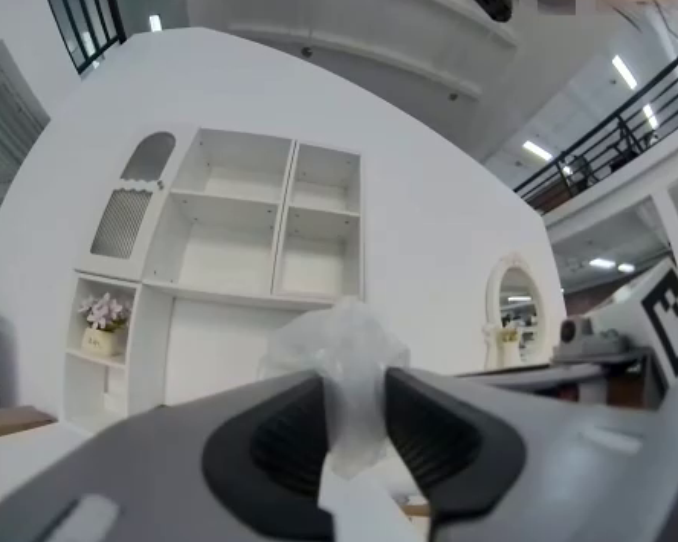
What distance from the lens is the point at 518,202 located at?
1.541 m

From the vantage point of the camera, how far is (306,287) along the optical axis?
964 millimetres

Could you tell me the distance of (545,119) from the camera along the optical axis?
312.0 cm

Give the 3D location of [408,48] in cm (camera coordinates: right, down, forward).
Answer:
(126.9, -421.3, 311.8)

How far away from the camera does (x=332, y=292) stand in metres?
0.984

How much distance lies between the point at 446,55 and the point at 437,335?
5.188m

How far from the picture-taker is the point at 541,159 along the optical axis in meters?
4.143

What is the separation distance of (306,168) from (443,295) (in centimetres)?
91.4

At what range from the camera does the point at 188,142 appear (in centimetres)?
74.2

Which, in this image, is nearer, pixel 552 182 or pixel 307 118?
pixel 307 118

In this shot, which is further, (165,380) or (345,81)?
(345,81)

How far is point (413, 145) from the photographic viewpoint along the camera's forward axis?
4.542 ft

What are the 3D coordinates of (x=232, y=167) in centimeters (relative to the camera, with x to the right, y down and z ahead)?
(-52.0, -49.5, 100.2)

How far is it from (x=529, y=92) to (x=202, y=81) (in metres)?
5.553

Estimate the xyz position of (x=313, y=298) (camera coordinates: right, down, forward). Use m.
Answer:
(-0.077, 0.084, 0.701)

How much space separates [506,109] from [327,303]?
227.09 inches

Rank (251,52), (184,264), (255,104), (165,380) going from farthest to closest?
1. (251,52)
2. (255,104)
3. (184,264)
4. (165,380)

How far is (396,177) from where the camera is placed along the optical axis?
1242 millimetres

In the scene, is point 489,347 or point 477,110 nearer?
point 489,347

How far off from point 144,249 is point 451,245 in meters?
1.380

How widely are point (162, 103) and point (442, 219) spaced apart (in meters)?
1.874

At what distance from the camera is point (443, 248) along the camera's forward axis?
3.874ft

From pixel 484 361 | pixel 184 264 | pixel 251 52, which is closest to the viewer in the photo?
pixel 184 264
